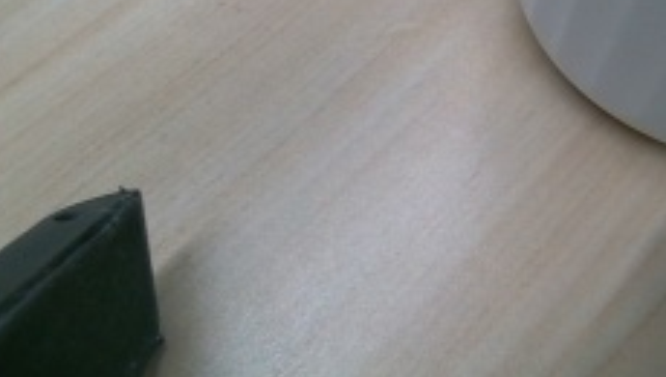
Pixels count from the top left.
Query: What's nearer the camera in this picture, the spot at pixel (513, 271) or the spot at pixel (105, 262)?
Result: The spot at pixel (105, 262)
Query: Estimate how far from the lens the spot at pixel (551, 27) is.
Result: 104 millimeters
Query: Can you tell me whether the spot at pixel (641, 372) or the spot at pixel (209, 102) is closer to the camera?
Result: The spot at pixel (641, 372)
Query: how far away is the spot at pixel (363, 114) from the camera in this shot
Result: 115 millimeters
Query: Camera distance of the spot at pixel (513, 317)?
Result: 97 millimeters
Query: How far do you reckon the spot at pixel (641, 372) is from the spot at pixel (513, 271)?
Result: 24 millimeters
